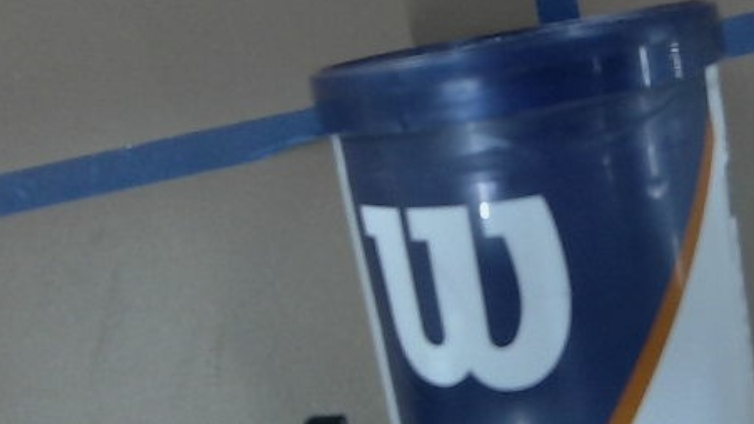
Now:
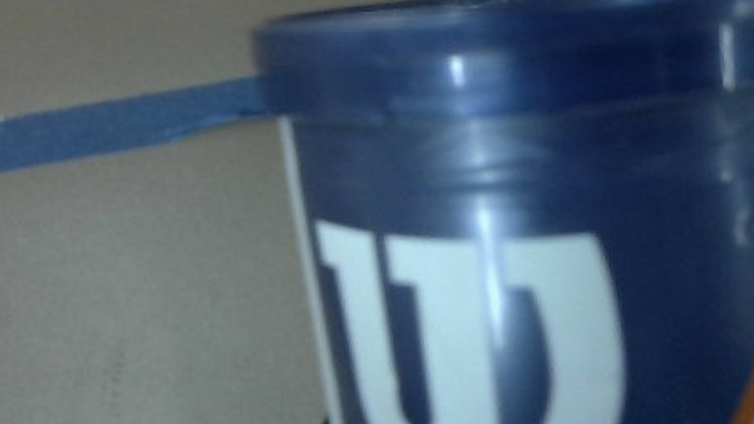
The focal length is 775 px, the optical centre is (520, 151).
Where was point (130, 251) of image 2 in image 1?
[230, 248]
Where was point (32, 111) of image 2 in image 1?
[152, 138]
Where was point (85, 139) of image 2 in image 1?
[194, 159]
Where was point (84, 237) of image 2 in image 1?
[192, 238]
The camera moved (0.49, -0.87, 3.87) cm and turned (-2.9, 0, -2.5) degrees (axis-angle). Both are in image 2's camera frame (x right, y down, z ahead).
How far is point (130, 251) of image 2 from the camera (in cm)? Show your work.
Same point in image 1: (230, 248)
Lens distortion: small
With the camera's turn undone = (230, 248) rotated by (2.9, 0, 2.5) degrees = (228, 196)
Parallax in x = 228 − 130 = 98 px
Pixels from centre = 228 − 520 = -292 px
Depth = (focal length × move right − pixels from centre × move ahead) ÷ parallax = (775 × 0.49 − (-292) × 3.87) ÷ 98 = (379.75 − (-1130.04)) ÷ 98 = 1509.79 ÷ 98 = 15.4 cm
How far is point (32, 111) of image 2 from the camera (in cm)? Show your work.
Same point in image 1: (152, 138)
Lens distortion: small
With the camera's turn undone = (152, 138) rotated by (2.9, 0, 2.5) degrees = (153, 83)
Parallax in x = 153 − 32 = 121 px
Pixels from centre = 153 − 520 = -367 px
Depth = (focal length × move right − pixels from centre × move ahead) ÷ parallax = (775 × 0.49 − (-367) × 3.87) ÷ 121 = (379.75 − (-1420.29)) ÷ 121 = 1800.04 ÷ 121 = 14.9 cm
